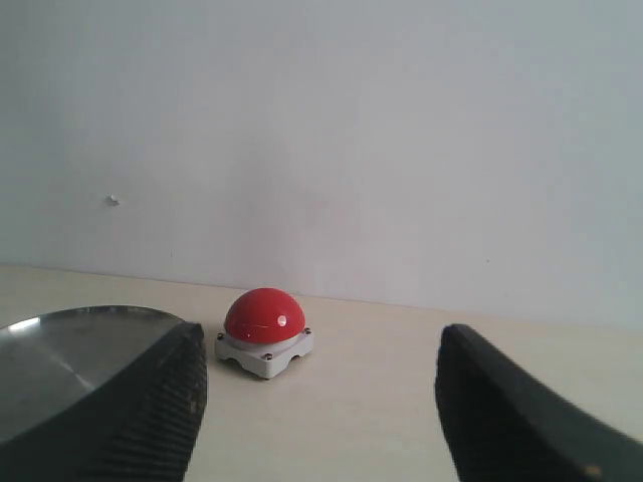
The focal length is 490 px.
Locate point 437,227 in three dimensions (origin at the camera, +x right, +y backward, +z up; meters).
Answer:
(0.156, -0.660, -0.007)

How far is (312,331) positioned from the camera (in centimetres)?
62.2

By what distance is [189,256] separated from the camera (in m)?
0.749

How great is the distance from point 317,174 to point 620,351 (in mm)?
433

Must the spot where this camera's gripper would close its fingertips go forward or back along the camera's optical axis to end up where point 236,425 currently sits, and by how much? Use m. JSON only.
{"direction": "forward", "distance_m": 0.333}

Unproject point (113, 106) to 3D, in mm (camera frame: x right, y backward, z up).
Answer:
(-291, -701, 162)

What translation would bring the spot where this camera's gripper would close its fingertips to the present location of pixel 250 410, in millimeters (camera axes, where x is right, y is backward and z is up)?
(-68, -354, -146)

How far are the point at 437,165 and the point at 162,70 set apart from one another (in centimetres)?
38.8

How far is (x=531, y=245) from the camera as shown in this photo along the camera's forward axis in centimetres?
64.3

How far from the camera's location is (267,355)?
1.694 feet

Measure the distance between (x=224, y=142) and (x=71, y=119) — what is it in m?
0.231

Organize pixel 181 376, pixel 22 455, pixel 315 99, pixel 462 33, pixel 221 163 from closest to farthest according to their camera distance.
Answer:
1. pixel 22 455
2. pixel 181 376
3. pixel 462 33
4. pixel 315 99
5. pixel 221 163

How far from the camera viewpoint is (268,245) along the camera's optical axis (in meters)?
0.717

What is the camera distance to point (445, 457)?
1.386 ft

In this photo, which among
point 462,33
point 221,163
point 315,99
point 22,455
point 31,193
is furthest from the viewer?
point 31,193

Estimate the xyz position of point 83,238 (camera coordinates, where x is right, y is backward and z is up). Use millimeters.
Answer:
(-367, -776, -26)

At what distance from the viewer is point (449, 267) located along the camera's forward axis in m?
0.674

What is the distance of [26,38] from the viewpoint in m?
0.696

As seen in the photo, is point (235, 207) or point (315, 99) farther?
point (235, 207)

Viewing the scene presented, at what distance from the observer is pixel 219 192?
2.320 ft

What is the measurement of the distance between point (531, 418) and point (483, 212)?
59.4cm

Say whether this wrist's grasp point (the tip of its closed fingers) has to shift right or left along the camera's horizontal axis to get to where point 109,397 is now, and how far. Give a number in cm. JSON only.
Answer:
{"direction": "left", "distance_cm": 3.6}

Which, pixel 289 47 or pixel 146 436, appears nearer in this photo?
pixel 146 436

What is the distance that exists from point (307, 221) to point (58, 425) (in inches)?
24.44

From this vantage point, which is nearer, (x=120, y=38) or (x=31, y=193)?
(x=120, y=38)

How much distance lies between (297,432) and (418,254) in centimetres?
31.2

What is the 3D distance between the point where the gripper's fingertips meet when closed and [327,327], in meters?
0.525
